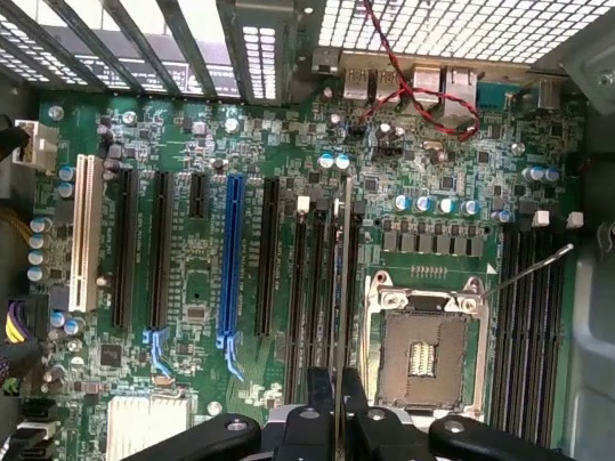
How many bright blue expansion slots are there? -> One
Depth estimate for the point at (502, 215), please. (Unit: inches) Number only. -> 10.4
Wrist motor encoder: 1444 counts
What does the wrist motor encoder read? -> 1444 counts
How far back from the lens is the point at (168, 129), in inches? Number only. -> 10.2
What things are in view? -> Motherboard, CPU socket, memory slots, expansion slots, wires, gripper
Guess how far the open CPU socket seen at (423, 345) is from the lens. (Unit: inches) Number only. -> 10.4
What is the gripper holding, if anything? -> Nothing that can be clearly seen
